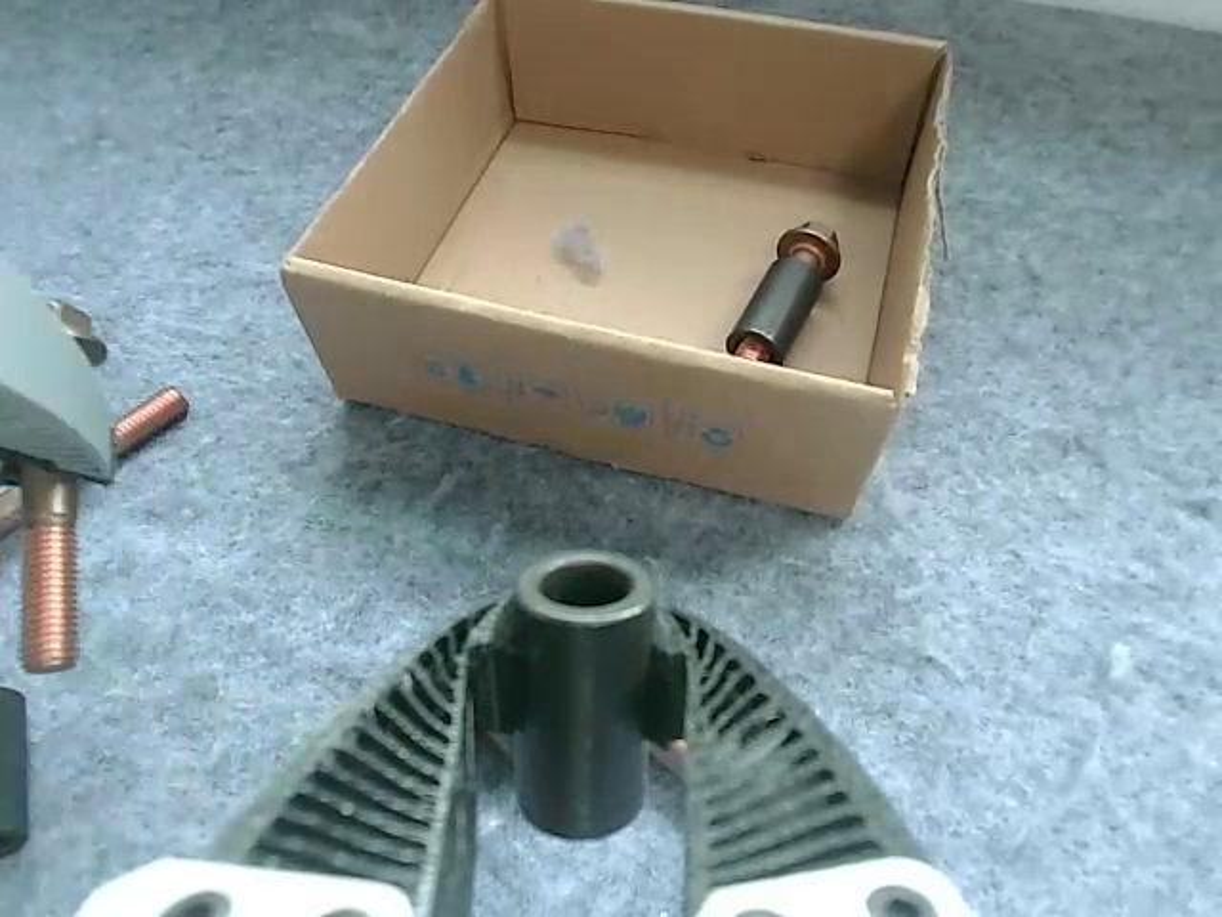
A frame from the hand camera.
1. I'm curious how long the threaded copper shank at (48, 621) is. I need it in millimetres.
28 millimeters
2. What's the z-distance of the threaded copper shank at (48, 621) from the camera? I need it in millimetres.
160 millimeters
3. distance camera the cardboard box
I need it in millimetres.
317 millimeters
